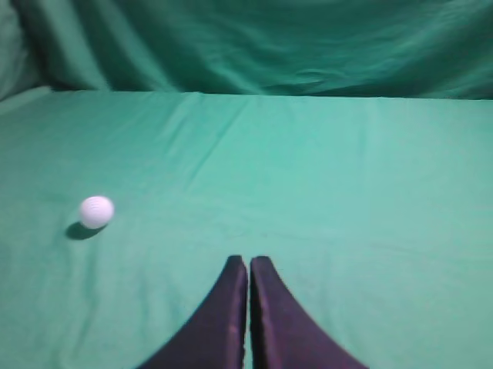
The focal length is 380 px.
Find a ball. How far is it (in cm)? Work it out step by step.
Position in the image: (96, 207)
Opposite edges: (97, 196), (97, 227)
Apparent size = 227 - 196 = 31 px
True size ≈ 3.9 cm
Depth = focal length × true size / apparent size = 380 × 3.9 / 31 = 47.8 cm
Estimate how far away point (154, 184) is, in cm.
54.4
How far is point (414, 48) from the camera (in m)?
0.626
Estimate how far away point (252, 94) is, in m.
0.744
